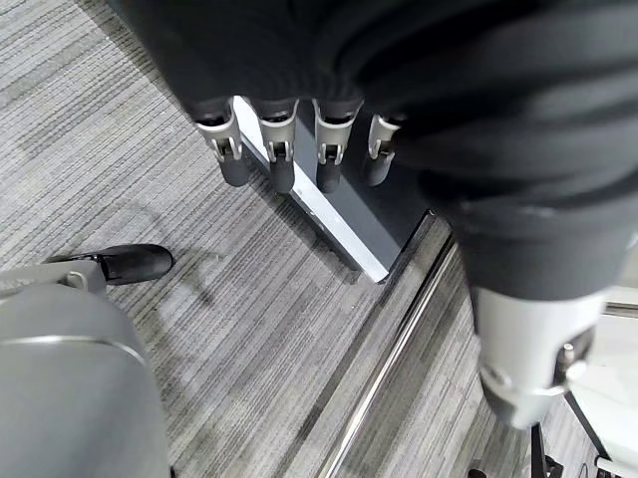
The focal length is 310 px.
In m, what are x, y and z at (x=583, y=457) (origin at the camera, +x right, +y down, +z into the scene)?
(1.205, 0.929, 1.444)

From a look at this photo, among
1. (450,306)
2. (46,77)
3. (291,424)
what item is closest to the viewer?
(46,77)

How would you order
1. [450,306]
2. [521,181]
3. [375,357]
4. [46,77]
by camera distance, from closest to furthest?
1. [521,181]
2. [46,77]
3. [375,357]
4. [450,306]

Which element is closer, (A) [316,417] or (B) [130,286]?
(B) [130,286]

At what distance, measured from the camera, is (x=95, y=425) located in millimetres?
109

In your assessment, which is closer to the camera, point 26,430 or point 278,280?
point 26,430

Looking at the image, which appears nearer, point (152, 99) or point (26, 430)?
point (26, 430)

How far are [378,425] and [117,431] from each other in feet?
2.786

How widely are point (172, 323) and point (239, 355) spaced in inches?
5.84

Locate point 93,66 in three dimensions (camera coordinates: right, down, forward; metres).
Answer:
(-0.394, -0.327, 0.532)

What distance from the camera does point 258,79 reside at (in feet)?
0.241

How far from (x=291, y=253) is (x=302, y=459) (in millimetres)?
479

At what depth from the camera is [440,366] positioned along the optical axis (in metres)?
0.971

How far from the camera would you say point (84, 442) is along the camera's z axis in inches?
4.00

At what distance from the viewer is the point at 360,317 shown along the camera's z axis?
0.815 metres

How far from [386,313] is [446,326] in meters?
0.255

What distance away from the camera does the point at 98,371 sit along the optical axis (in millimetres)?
128

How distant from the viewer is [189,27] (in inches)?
2.35

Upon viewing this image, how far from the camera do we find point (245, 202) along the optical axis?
659 mm

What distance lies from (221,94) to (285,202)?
634 millimetres

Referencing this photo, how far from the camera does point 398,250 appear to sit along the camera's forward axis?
0.667 m

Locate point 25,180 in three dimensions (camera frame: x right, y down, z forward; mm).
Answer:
(-470, -122, 491)

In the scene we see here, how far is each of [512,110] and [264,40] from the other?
0.047 metres
